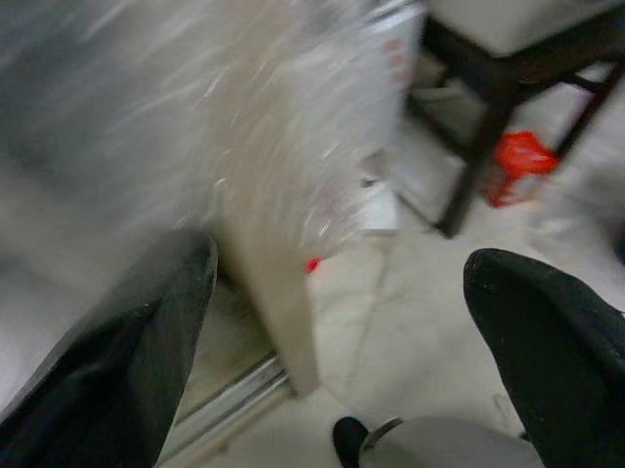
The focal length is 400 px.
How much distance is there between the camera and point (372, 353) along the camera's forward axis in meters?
0.784

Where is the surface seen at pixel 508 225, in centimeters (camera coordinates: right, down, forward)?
(44.9, -1.9, 92.0)

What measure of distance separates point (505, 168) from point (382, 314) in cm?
42.0

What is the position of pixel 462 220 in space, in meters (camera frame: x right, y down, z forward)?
(0.325, -0.029, 0.874)

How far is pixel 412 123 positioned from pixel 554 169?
34.2 centimetres

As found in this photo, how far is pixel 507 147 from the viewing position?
88.9 centimetres

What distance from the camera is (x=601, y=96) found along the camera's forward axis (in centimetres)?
80.8

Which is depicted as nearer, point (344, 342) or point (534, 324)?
point (534, 324)

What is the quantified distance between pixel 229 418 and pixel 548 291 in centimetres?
69.1

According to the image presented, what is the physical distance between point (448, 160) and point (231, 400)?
608mm

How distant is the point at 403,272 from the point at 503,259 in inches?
31.48

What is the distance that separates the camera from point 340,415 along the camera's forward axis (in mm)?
729

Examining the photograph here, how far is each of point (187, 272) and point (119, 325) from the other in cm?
1.9

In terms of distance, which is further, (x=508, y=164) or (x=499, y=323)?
(x=508, y=164)

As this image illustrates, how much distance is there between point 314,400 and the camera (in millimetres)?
743

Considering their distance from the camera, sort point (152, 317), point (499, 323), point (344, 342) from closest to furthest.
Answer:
point (152, 317) → point (499, 323) → point (344, 342)

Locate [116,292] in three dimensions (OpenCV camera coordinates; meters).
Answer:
(-0.035, 0.010, 0.070)

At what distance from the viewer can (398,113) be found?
83.7 cm

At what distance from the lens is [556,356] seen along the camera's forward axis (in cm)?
6.9

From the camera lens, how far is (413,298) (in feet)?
2.753

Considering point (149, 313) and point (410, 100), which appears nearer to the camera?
point (149, 313)

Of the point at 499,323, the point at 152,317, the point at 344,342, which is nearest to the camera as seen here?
the point at 152,317

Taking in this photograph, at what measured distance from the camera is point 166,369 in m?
0.073
